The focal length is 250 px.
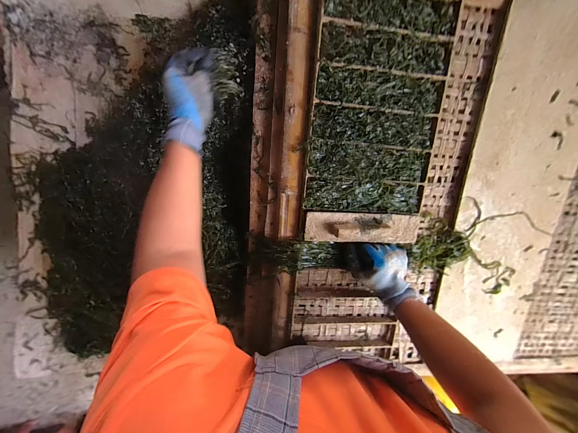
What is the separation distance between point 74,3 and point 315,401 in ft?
2.660

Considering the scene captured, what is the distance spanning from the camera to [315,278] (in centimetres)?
51.0

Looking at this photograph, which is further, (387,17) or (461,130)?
(461,130)

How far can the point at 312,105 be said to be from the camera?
1.348 ft

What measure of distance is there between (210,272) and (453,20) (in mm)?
610

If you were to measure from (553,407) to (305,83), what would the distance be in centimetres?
176.7

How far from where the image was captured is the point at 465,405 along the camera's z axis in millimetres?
332

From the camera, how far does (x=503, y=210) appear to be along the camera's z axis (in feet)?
1.711

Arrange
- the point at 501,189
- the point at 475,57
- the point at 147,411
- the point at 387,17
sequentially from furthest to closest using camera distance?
1. the point at 501,189
2. the point at 475,57
3. the point at 387,17
4. the point at 147,411

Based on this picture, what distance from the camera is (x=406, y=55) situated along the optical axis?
41.0cm

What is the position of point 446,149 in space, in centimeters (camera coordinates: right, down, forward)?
(30.4, -12.9, 48.5)

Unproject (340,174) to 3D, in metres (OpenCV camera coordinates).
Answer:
(0.091, -0.074, 0.444)

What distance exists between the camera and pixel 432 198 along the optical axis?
0.512m

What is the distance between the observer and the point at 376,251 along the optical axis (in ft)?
1.486

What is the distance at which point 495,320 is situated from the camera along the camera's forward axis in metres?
0.591

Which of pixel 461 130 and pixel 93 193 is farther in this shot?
pixel 461 130

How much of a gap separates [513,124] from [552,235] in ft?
0.947

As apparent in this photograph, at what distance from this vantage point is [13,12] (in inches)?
19.26

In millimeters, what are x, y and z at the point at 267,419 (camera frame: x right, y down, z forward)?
(-16, 150, 185)

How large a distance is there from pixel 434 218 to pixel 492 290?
232 millimetres

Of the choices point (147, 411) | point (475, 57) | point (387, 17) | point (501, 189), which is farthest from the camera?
point (501, 189)

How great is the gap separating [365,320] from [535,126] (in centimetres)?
50.6

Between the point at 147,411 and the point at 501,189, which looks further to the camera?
the point at 501,189
